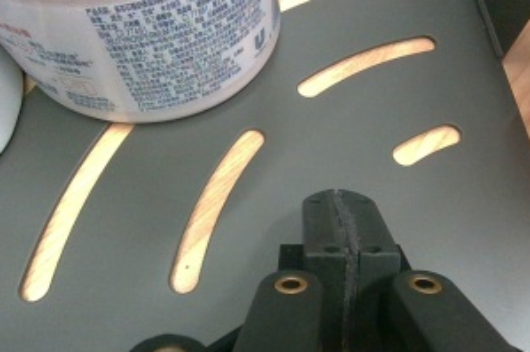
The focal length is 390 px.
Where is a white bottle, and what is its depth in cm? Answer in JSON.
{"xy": [135, 61], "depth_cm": 10.0}
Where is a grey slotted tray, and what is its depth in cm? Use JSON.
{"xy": [465, 206], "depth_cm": 11.7}
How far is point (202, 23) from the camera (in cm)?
9.8
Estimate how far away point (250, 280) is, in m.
0.106
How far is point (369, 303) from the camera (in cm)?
7.5
